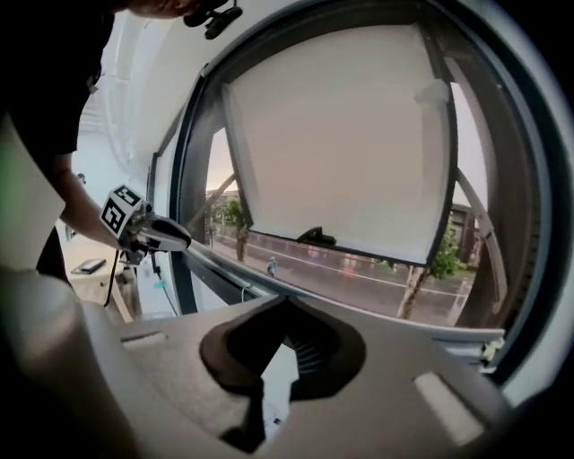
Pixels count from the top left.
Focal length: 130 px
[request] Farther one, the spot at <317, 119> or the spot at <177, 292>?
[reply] spot at <177, 292>
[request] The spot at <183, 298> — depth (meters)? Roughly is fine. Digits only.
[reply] 0.50
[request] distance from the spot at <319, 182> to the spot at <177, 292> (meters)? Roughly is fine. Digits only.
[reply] 0.75
